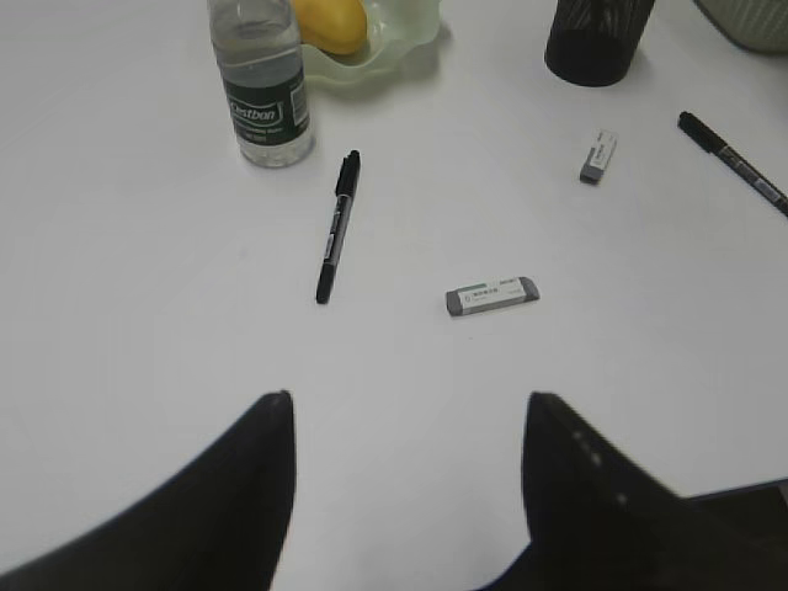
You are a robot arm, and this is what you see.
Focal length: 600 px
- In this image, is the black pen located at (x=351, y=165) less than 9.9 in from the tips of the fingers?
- No
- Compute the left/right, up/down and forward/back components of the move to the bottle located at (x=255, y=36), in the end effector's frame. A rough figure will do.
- In the tool frame, the offset from the fingertips to the bottle located at (x=255, y=36) is 10 cm to the left, 8 cm up and 32 cm forward.
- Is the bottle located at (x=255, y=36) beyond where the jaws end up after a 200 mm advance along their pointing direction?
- Yes
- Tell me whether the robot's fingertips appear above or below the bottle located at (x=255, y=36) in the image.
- The robot's fingertips appear below the bottle located at (x=255, y=36) in the image.
